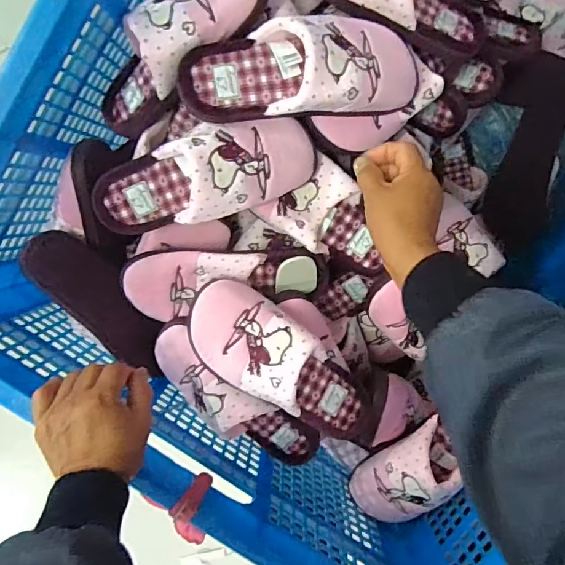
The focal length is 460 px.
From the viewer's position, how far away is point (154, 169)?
0.505 meters

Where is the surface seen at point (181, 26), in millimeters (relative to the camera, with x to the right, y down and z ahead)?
(-97, -246, 442)

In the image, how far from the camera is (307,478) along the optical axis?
0.637 m

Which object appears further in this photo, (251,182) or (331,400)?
(331,400)

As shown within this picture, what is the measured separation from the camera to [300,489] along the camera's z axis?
1.976 ft

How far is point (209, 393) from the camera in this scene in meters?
0.540

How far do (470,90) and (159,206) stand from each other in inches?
17.05

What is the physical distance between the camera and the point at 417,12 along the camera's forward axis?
1.627 feet

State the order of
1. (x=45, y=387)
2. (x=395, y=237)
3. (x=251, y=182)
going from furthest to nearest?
(x=251, y=182) → (x=45, y=387) → (x=395, y=237)

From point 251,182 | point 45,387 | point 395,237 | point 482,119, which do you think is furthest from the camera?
point 482,119

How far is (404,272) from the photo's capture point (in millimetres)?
383

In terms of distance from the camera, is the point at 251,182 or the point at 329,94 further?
the point at 251,182

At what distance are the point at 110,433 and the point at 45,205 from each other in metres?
0.301

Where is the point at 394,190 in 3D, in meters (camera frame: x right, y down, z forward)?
(0.099, -0.082, 0.407)

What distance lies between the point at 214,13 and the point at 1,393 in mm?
417

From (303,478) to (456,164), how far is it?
24.42 inches

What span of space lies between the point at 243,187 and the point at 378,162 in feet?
0.467

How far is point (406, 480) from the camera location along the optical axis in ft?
1.872

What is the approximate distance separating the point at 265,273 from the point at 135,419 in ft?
0.734

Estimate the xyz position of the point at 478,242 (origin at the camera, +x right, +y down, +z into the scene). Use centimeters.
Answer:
(27.4, -5.6, 63.9)

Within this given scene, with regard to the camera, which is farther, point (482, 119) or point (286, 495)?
point (482, 119)

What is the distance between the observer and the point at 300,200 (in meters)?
0.547

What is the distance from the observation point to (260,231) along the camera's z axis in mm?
583
